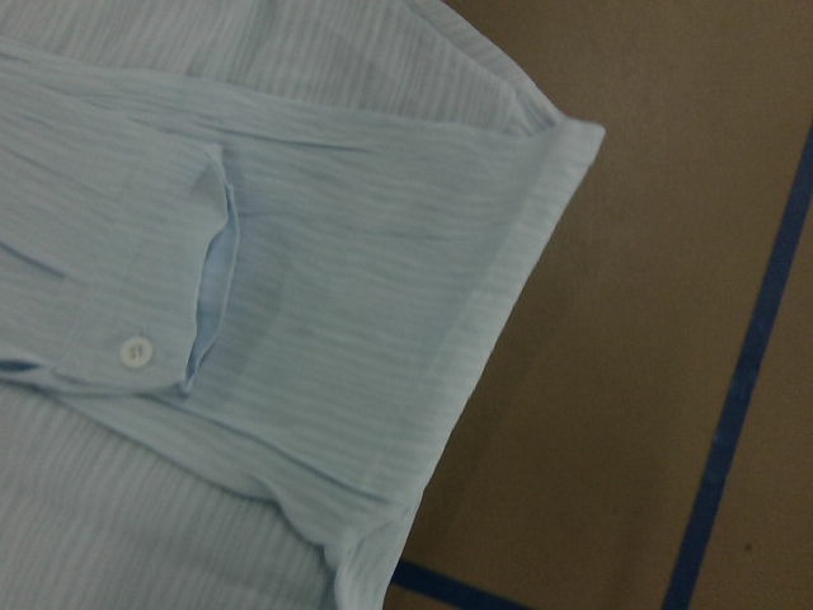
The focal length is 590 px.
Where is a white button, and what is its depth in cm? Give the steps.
Location: (136, 350)
Endpoints: (120, 352), (153, 352)
Size in the image = 153 - 120 = 33 px
Physical size: about 1.3 cm
Depth = focal length * physical size / size in the image = 590 * 1.3 / 33 = 23.2 cm
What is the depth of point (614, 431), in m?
0.237
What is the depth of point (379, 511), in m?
0.215
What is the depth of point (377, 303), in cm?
23.6
